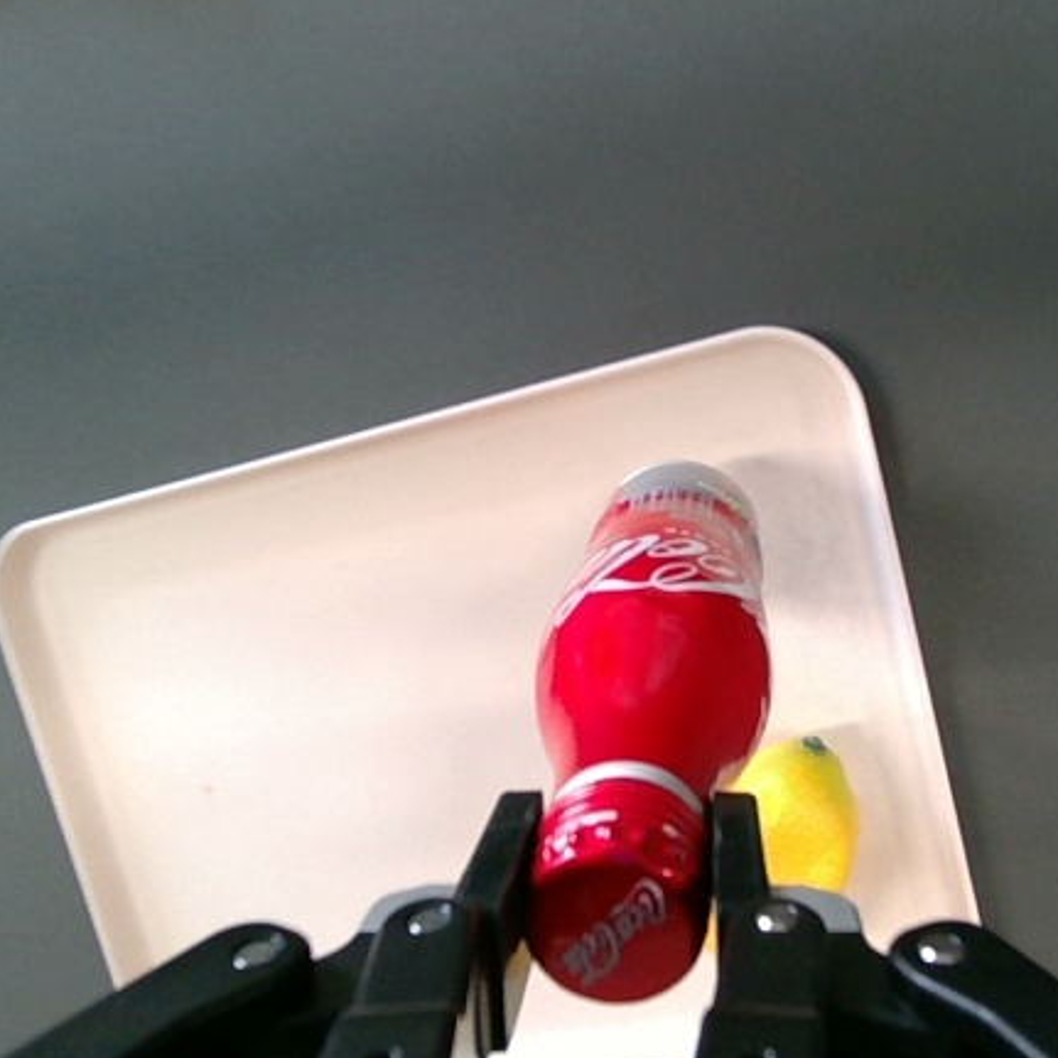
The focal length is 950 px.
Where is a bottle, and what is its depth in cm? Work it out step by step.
Pixel: (651, 683)
Edges: (539, 728), (759, 736)
Apparent size = sqrt((759 - 539)**2 + (736 - 728)**2) = 220 px
Actual size ~ 4.0 cm
Distance = focal length * actual size / apparent size = 950 * 4.0 / 220 = 17.3 cm
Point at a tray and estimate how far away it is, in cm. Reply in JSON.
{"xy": [295, 646], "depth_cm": 37.2}
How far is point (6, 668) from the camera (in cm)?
40.5
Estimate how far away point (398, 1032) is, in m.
0.082
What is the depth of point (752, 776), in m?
0.319
